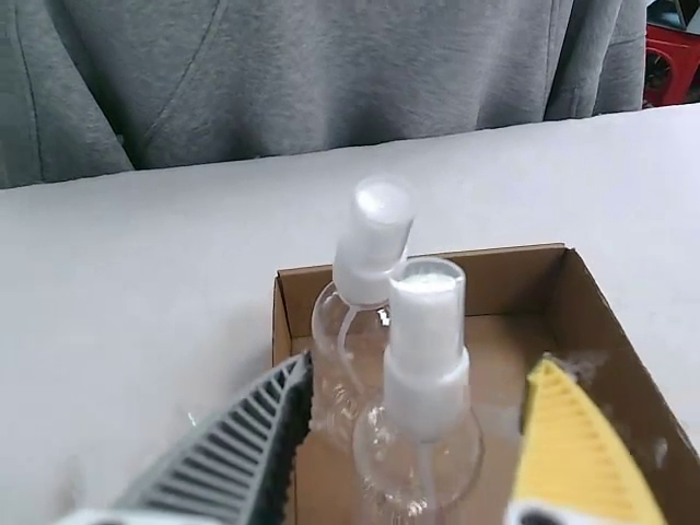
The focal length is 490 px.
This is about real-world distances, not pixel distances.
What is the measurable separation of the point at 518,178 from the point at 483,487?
0.242m

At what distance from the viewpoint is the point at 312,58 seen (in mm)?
403

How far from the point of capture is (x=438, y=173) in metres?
0.397

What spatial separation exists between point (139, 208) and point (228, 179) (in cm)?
7.1

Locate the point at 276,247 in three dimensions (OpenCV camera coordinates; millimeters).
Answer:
(-53, -12, 347)

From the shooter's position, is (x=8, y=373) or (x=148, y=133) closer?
(x=8, y=373)

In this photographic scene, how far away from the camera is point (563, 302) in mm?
269

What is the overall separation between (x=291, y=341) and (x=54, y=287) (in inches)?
6.78

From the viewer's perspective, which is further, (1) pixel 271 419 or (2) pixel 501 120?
(2) pixel 501 120

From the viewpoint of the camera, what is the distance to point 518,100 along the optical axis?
1.456ft

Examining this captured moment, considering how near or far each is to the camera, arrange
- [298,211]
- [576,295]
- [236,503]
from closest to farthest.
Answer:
[236,503] < [576,295] < [298,211]

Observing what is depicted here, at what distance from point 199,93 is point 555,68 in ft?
1.013

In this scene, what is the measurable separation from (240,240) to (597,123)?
0.322 meters

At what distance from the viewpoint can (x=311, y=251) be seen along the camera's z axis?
1.126 ft

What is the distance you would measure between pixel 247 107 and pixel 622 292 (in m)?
0.319

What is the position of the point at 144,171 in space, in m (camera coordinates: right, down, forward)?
(-0.175, -0.079, 0.418)

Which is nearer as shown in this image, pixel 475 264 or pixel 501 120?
pixel 475 264

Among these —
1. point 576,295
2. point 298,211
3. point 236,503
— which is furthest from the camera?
point 298,211

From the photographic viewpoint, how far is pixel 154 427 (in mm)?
257

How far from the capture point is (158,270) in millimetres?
337

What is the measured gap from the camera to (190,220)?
1.222ft

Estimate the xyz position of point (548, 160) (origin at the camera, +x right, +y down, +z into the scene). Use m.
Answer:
(0.159, -0.084, 0.399)

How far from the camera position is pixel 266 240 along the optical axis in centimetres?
35.3
